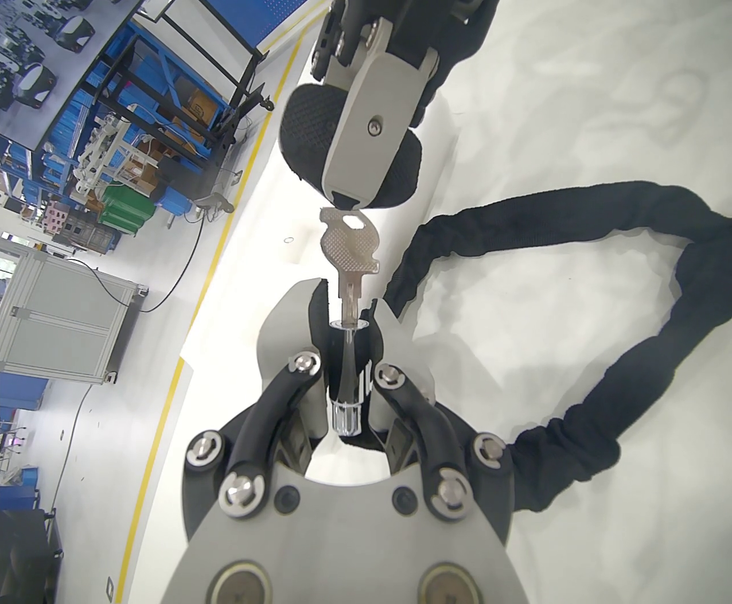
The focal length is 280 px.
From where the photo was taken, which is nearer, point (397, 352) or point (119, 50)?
point (397, 352)

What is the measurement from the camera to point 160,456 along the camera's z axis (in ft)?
4.68

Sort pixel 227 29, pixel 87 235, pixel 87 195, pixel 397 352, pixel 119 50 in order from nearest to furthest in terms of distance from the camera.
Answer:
pixel 397 352, pixel 119 50, pixel 227 29, pixel 87 195, pixel 87 235

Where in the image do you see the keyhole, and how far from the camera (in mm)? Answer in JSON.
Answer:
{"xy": [349, 324], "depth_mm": 119}

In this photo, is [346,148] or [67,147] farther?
[67,147]

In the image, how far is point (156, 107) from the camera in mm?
2063

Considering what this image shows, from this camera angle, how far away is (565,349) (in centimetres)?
15.6

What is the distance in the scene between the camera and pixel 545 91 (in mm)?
221

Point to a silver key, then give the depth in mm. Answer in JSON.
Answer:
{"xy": [349, 246], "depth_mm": 119}

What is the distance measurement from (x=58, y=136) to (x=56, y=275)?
1.75 metres

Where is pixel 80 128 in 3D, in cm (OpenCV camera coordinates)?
(-285.1, -175.7, 235.9)

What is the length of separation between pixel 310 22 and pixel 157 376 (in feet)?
11.12

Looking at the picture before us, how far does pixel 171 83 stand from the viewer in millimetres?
2174

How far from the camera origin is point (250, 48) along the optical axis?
2.81m

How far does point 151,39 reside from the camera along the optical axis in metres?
2.01

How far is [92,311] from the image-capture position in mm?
2197

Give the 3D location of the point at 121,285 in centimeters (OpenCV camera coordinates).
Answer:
(-234.4, -15.9, 241.3)

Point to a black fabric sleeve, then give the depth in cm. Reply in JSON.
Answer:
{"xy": [549, 200], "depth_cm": 17.4}

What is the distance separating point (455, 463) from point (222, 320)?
0.28 m

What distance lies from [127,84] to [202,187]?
97.7cm
